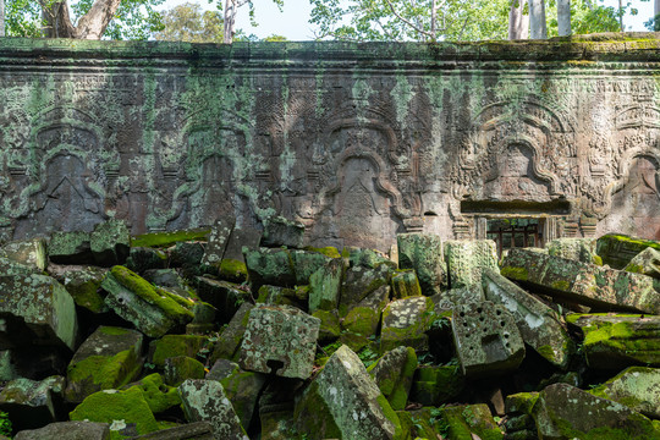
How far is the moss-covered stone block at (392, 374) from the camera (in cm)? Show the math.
Endpoints: (397, 346), (397, 410)
Real size ≈ 37.7 cm
Size in the image = 410 - 346 = 64 px
Focal length ≈ 660 px
Distance from the camera = focal length * real size / size in the image = 660 * 37.7 / 64 = 388.8 cm
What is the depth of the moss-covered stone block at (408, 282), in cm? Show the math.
Endpoints: (391, 286), (420, 286)
Real size ≈ 22.8 cm
Size in the image = 420 - 391 = 29 px
Distance from the camera = focal length * real size / size in the image = 660 * 22.8 / 29 = 518.9 cm
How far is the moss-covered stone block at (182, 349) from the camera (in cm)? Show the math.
Endpoints: (150, 355), (207, 339)
Real size ≈ 39.7 cm
Size in the image = sqrt((207 - 150)^2 + (355 - 339)^2) = 59 px
Distance from the camera = focal length * real size / size in the image = 660 * 39.7 / 59 = 444.1 cm
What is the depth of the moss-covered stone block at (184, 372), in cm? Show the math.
Endpoints: (163, 371), (206, 371)
Real size ≈ 26.7 cm
Size in the image = 206 - 163 = 43 px
Distance from the camera = focal length * real size / size in the image = 660 * 26.7 / 43 = 409.8 cm
